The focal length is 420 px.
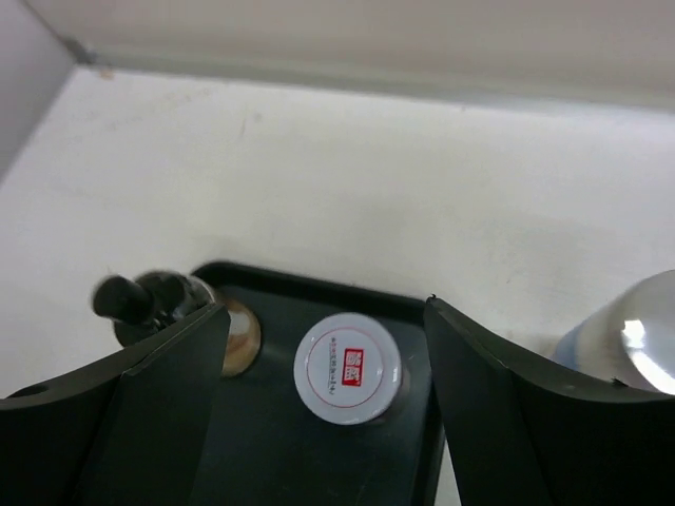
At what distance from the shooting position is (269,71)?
1.571 feet

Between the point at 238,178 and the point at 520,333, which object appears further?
the point at 238,178

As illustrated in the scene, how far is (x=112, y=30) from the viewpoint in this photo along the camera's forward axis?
1.770ft

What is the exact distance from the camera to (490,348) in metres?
0.095

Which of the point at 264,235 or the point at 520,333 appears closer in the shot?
the point at 520,333

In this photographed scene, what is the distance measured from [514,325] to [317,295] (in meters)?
0.155

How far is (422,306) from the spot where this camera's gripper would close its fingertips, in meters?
0.177

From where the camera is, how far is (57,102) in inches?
21.22

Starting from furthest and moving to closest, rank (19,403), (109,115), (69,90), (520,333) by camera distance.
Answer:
1. (69,90)
2. (109,115)
3. (520,333)
4. (19,403)

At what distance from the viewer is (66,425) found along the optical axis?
62 mm

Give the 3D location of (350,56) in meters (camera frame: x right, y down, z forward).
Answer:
(0.012, -0.215, 0.443)

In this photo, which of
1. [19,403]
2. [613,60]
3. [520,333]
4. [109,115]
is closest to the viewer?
[19,403]

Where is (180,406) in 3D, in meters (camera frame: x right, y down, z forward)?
(-0.040, 0.038, 0.104)

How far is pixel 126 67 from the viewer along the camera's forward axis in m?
0.542

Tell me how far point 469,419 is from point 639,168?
1.132 feet

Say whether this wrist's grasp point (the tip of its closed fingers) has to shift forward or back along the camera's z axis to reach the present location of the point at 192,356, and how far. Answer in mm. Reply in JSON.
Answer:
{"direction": "back", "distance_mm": 36}

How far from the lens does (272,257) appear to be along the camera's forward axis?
37.9 cm

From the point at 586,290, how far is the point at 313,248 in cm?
22.2

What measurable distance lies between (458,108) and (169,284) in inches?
12.16

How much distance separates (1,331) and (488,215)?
1.591ft

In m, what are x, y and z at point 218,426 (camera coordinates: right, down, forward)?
(-0.097, 0.136, 0.330)

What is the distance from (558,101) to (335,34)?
22.7cm

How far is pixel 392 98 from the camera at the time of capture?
42.2 centimetres

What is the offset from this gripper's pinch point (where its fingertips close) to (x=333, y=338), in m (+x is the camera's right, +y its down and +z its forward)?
(0.002, 0.028, 0.091)

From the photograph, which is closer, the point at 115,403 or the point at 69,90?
the point at 115,403

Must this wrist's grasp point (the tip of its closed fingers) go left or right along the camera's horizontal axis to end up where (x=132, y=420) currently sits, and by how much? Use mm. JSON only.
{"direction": "left", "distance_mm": 36}

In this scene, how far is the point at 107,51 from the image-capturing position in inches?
22.82
